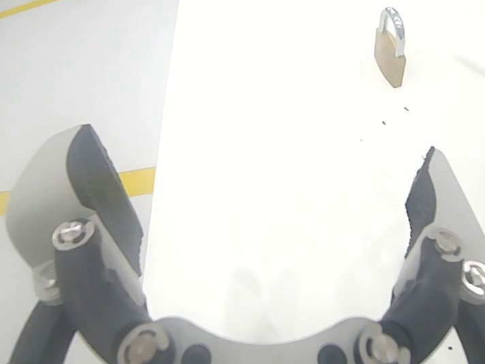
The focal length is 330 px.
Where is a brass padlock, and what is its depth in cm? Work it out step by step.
Location: (388, 47)
Opposite edges: (390, 7), (390, 84)
Apparent size = 84 - 7 = 77 px
Physical size ≈ 6.5 cm
Depth = focal length × physical size / apparent size = 330 × 6.5 / 77 = 27.9 cm
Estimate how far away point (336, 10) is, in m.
0.35
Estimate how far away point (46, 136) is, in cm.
136.9
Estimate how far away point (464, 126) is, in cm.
25.3
